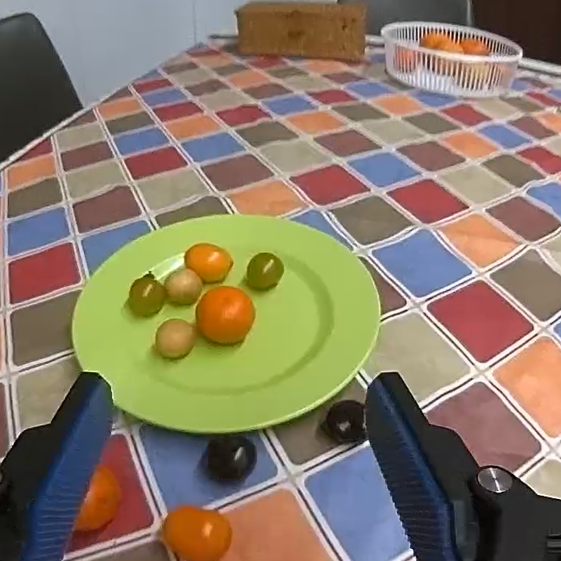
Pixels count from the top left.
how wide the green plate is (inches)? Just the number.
8.3
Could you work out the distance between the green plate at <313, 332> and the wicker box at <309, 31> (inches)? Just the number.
28.2
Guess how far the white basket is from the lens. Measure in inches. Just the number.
28.7
